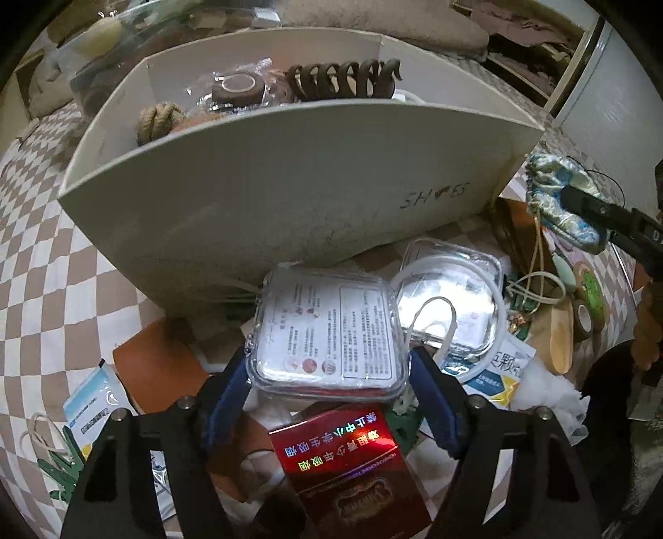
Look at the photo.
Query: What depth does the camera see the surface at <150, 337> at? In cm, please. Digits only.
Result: 11.4
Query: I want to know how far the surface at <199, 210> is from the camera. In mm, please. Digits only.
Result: 79
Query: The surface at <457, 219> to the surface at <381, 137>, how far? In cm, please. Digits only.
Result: 15.7
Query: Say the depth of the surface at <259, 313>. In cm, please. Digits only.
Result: 12.1
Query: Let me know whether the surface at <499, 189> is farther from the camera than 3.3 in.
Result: Yep.
